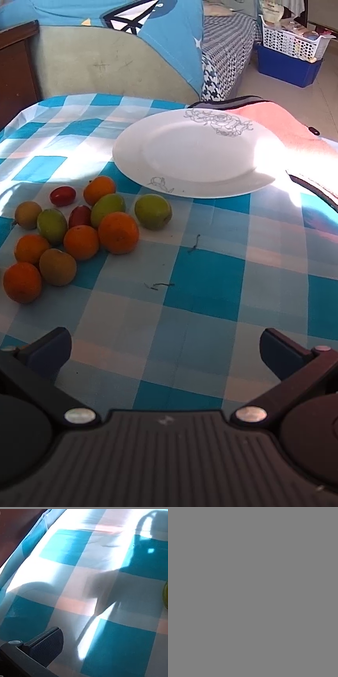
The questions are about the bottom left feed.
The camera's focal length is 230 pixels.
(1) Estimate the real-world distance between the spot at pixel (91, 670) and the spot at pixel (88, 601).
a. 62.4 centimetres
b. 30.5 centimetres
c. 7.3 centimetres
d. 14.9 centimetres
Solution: c
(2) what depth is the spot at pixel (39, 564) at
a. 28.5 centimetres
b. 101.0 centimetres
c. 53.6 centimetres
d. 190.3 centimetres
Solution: a
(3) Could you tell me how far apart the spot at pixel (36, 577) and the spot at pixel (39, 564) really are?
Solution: 2.1 centimetres.
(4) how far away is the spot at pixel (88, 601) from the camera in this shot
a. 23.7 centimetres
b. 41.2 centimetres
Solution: a
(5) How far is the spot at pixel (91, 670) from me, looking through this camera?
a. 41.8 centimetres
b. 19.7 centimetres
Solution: b
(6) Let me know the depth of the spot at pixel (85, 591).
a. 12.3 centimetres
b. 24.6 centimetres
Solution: b
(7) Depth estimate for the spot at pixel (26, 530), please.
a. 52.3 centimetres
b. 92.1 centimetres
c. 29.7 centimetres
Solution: c
